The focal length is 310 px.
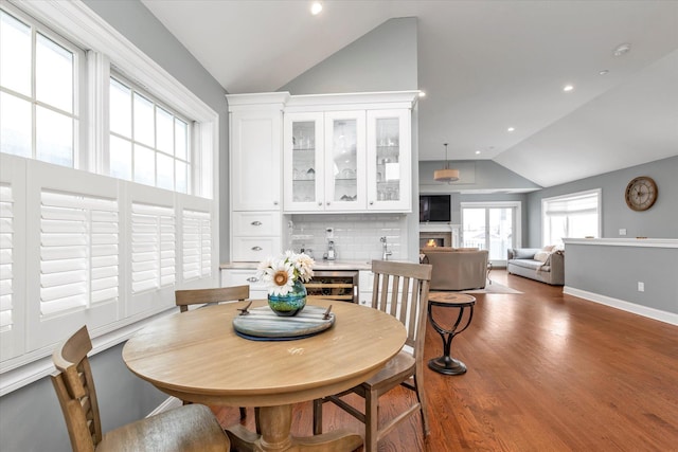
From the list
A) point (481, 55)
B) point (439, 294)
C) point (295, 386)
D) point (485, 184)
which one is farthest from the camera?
point (485, 184)

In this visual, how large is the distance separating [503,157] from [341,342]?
873 centimetres

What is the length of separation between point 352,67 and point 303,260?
256 cm

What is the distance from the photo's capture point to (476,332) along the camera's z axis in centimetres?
352

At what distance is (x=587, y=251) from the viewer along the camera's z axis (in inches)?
200

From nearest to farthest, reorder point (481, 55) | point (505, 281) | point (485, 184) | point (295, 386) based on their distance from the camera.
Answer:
1. point (295, 386)
2. point (481, 55)
3. point (505, 281)
4. point (485, 184)

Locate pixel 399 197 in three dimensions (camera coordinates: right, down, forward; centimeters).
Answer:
(57, -27, 295)

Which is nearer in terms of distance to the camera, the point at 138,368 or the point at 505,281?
the point at 138,368

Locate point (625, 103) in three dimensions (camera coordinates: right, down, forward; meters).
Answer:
(4.31, -1.85, 4.72)

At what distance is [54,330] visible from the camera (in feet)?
4.15

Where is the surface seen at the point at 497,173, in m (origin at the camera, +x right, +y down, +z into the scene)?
(4.47, -1.49, 8.84)

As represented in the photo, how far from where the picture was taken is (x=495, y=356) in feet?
9.43

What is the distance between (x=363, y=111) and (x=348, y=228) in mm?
1166

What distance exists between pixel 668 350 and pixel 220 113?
4728mm

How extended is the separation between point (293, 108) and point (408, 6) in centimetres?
144

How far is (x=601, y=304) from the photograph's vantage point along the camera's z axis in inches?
187

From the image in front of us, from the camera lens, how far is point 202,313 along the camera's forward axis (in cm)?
156

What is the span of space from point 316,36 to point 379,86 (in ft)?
2.50

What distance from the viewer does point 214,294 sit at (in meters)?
1.77

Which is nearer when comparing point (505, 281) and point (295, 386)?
point (295, 386)

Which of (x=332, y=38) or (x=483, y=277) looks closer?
(x=332, y=38)

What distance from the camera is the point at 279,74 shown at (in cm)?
310

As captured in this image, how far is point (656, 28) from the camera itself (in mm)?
3279
